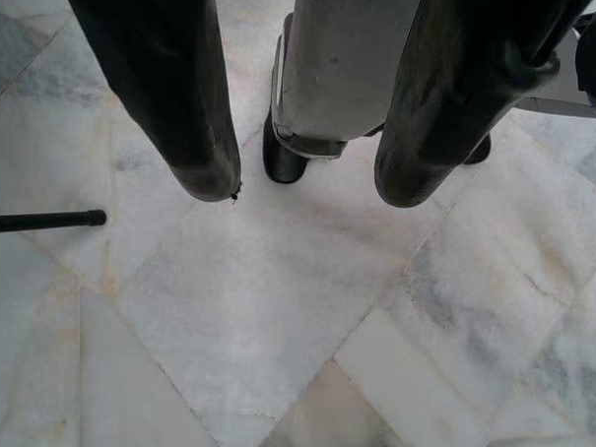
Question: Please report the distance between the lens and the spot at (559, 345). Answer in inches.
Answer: 25.6 in

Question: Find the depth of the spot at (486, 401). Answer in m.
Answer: 0.637 m

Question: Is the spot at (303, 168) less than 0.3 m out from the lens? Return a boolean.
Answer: false

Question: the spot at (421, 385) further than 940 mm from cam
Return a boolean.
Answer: false

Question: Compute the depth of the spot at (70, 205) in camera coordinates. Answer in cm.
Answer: 59.0 cm

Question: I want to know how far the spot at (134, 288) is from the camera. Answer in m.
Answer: 0.594 m

